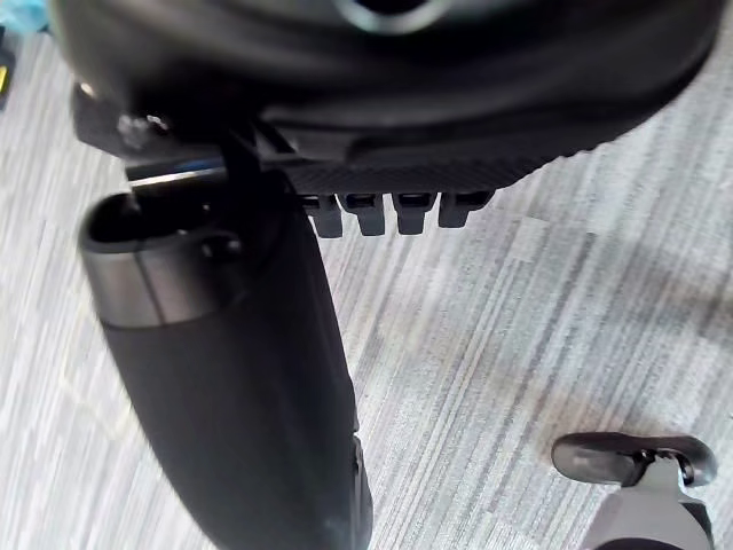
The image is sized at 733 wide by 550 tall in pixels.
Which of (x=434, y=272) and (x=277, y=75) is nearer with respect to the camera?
(x=277, y=75)

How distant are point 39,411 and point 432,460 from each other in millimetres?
1462

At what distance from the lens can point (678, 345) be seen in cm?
45.5

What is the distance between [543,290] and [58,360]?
1523 mm

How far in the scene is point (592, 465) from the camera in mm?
466

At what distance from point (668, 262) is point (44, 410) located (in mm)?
1806

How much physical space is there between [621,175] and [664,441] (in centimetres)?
36.5

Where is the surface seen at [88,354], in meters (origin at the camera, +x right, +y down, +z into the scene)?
(-0.905, 0.237, 1.090)

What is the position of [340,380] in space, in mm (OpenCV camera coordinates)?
(-6, 18, 63)

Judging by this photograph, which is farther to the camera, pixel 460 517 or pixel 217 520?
pixel 460 517

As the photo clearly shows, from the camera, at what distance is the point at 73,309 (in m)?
1.163

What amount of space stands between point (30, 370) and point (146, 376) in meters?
1.803

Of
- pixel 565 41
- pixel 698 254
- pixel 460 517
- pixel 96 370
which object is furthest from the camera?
pixel 96 370

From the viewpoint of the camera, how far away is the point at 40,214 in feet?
4.423

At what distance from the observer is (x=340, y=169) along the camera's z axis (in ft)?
0.173

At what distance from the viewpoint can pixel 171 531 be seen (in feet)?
2.748

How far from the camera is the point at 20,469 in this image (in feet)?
4.170

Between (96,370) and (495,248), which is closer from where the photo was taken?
(495,248)

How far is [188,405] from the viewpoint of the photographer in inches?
1.75

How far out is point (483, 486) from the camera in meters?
0.541

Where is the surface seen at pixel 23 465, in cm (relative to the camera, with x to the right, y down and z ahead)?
(-132.3, 70.2, 126.0)

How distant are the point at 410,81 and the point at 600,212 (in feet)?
1.858

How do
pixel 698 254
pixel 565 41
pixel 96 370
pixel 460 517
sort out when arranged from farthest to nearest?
pixel 96 370, pixel 460 517, pixel 698 254, pixel 565 41
